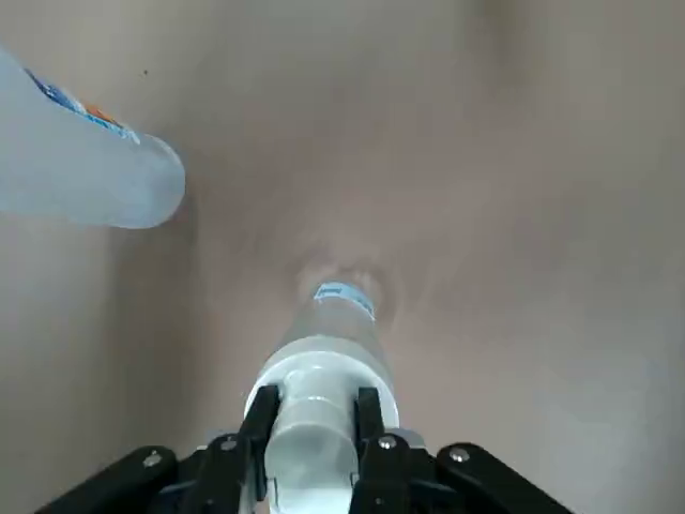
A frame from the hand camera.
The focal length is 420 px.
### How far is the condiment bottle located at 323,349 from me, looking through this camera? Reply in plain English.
Roughly 0.156 m from the viewpoint.

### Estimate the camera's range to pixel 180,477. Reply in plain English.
Approximately 0.103 m.

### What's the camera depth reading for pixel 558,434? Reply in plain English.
About 0.394 m.

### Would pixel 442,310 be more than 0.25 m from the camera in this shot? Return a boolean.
True

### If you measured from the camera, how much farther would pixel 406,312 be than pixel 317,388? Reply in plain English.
Approximately 0.252 m.

